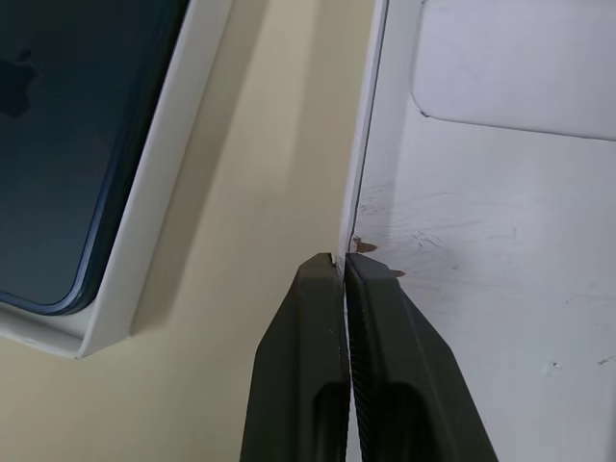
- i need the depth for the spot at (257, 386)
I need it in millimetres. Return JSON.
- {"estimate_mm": 61}
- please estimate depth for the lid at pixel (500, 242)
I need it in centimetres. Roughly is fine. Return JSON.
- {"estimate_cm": 11}
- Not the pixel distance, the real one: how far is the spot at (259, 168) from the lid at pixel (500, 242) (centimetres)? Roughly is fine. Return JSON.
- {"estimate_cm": 8}
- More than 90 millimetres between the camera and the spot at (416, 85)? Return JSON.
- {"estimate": true}
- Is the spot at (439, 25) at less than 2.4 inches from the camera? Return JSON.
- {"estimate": false}
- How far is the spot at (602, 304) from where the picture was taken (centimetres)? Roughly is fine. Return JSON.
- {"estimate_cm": 11}
